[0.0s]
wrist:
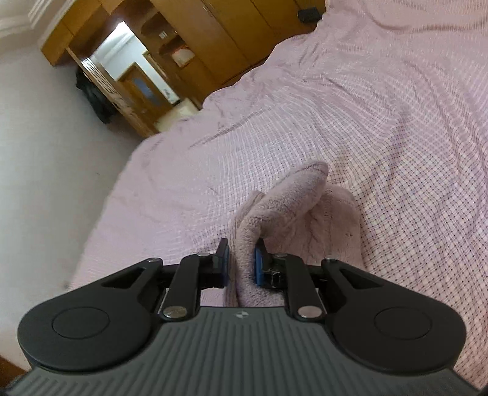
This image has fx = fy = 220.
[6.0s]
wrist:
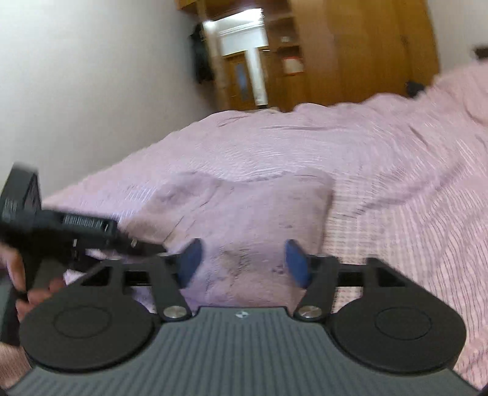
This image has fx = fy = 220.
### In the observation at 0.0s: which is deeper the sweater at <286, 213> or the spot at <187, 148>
The spot at <187, 148>

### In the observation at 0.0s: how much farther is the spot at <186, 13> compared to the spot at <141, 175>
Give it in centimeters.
81.5 cm

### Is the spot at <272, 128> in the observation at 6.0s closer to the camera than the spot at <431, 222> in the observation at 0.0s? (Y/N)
N

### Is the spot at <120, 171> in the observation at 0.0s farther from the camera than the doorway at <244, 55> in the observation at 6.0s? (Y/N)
N

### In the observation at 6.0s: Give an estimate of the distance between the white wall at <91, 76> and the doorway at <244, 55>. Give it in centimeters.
555.6 cm

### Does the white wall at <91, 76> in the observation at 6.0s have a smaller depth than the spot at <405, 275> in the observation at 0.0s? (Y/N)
N

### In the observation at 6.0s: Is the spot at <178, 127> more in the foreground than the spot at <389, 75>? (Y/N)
N

